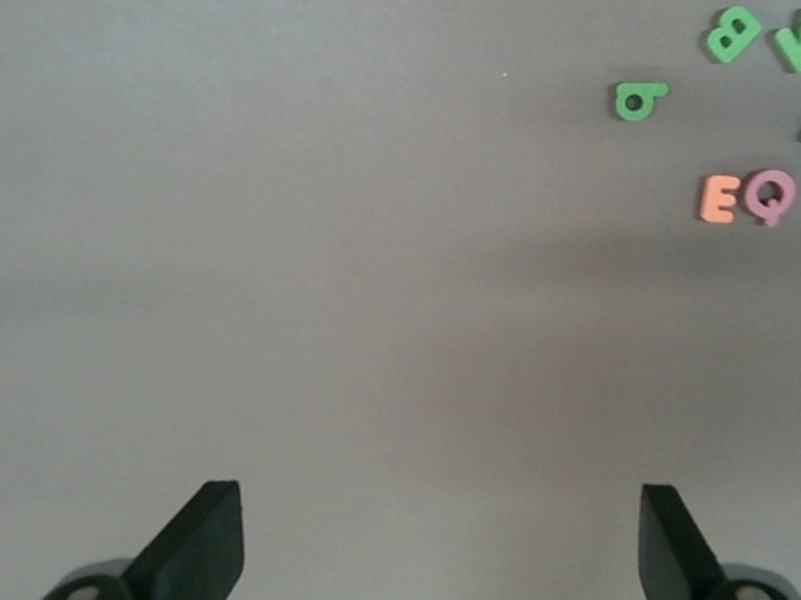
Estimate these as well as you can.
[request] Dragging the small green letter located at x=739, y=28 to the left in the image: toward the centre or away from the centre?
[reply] toward the centre
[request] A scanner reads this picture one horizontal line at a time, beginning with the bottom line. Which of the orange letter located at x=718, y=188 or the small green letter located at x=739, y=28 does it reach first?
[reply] the orange letter
